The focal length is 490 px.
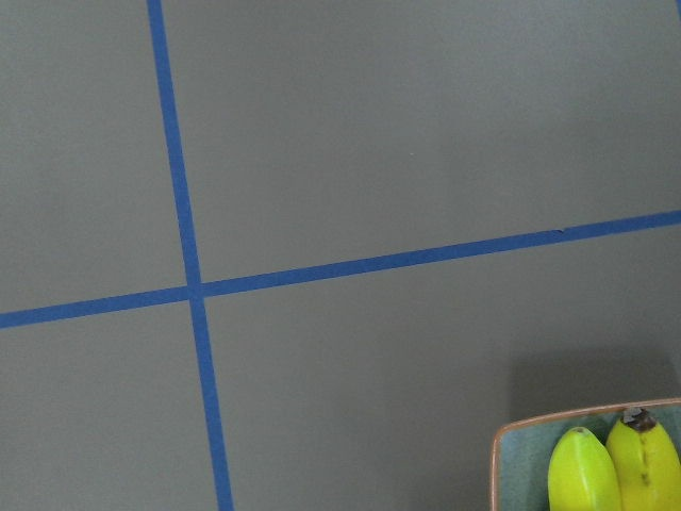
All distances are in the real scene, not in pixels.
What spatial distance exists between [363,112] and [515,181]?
0.124 metres

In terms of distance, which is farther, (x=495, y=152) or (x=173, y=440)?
(x=495, y=152)

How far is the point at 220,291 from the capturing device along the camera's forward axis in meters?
0.347

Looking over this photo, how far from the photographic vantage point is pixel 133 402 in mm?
338

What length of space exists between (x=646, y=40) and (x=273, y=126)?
0.296m

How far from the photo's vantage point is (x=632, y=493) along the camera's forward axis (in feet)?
0.930

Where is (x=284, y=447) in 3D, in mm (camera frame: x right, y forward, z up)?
(-39, 342, -132)

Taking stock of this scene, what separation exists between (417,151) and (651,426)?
228mm

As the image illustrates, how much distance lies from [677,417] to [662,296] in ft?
0.315

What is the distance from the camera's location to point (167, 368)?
0.340 metres

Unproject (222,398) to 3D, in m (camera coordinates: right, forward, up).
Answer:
(-0.081, 0.342, -0.098)

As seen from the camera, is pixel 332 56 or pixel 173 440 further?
pixel 332 56

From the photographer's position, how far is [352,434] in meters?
0.345

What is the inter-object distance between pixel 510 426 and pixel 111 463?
26.2 cm

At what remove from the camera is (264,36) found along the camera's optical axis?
362 mm

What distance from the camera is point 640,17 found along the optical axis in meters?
0.382

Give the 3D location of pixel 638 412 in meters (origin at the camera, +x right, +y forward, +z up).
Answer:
(0.175, 0.289, -0.091)

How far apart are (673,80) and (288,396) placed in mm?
377

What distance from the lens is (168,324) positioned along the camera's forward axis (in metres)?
0.343

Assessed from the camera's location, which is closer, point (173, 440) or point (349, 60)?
point (173, 440)

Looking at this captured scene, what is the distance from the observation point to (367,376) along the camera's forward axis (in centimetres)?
34.9
